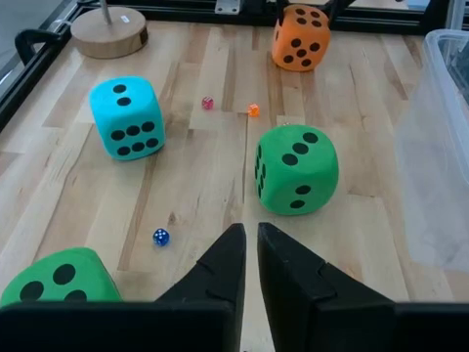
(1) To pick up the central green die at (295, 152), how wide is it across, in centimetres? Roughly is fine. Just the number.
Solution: 9
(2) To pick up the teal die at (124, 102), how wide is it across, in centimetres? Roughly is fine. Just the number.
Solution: 8
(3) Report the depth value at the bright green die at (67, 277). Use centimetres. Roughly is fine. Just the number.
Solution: 25
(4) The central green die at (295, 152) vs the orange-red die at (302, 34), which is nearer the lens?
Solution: central green die
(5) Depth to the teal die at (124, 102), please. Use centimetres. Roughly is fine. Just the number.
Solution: 39
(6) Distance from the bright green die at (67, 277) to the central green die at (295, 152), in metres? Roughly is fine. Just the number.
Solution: 0.24
